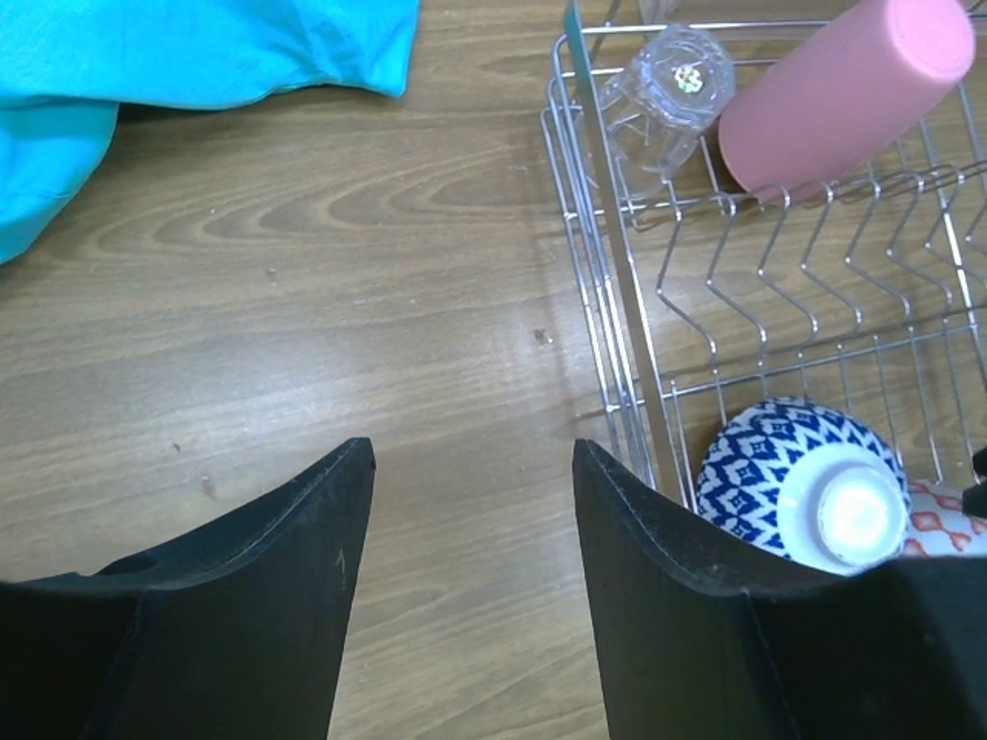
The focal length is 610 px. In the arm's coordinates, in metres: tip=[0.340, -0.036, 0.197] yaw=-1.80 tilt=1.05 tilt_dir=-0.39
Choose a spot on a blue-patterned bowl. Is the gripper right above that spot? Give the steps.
Blue-patterned bowl: at (804, 481)
Where the gripper would land: (398, 462)
Offset right in the picture ≈ 0.191 m
Offset up in the picture ≈ -0.011 m
Picture right, in the arm's axes = (cos(yaw), sin(yaw)) = (cos(-1.80), sin(-1.80)) = (-0.227, -0.974)
Picture up, in the arm's axes = (-sin(yaw), cos(yaw)) = (0.974, -0.227)
Move = offset right * picture right + offset up * picture up = 0.191 * (-0.227, -0.974) + (-0.011) * (0.974, -0.227) = (-0.054, -0.184) m
New position = tip + move = (0.340, -0.036) + (-0.054, -0.184) = (0.286, -0.220) m
Distance to move = sqrt((-0.054)^2 + (-0.184)^2) = 0.192 m
Lined up (within 0.02 m)? 0.192 >= 0.02, so no
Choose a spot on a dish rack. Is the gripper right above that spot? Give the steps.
Dish rack: at (841, 299)
Where the gripper would land: (398, 462)
Offset right in the picture ≈ 0.296 m
Offset up in the picture ≈ 0.109 m
Picture right, in the arm's axes = (cos(yaw), sin(yaw)) = (cos(-1.80), sin(-1.80)) = (-0.227, -0.974)
Picture up, in the arm's axes = (-sin(yaw), cos(yaw)) = (0.974, -0.227)
Move = offset right * picture right + offset up * picture up = 0.296 * (-0.227, -0.974) + 0.109 * (0.974, -0.227) = (0.039, -0.313) m
New position = tip + move = (0.340, -0.036) + (0.039, -0.313) = (0.379, -0.349) m
Distance to move = sqrt(0.039^2 + (-0.313)^2) = 0.315 m
Lined up (within 0.02 m)? 0.315 >= 0.02, so no
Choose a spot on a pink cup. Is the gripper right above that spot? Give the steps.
Pink cup: at (885, 62)
Where the gripper would land: (398, 462)
Offset right in the picture ≈ 0.202 m
Offset up in the picture ≈ 0.178 m
Picture right, in the arm's axes = (cos(yaw), sin(yaw)) = (cos(-1.80), sin(-1.80)) = (-0.227, -0.974)
Picture up, in the arm's axes = (-sin(yaw), cos(yaw)) = (0.974, -0.227)
Move = offset right * picture right + offset up * picture up = 0.202 * (-0.227, -0.974) + 0.178 * (0.974, -0.227) = (0.128, -0.237) m
New position = tip + move = (0.340, -0.036) + (0.128, -0.237) = (0.468, -0.273) m
Distance to move = sqrt(0.128^2 + (-0.237)^2) = 0.269 m
Lined up (within 0.02 m)? 0.269 >= 0.02, so no
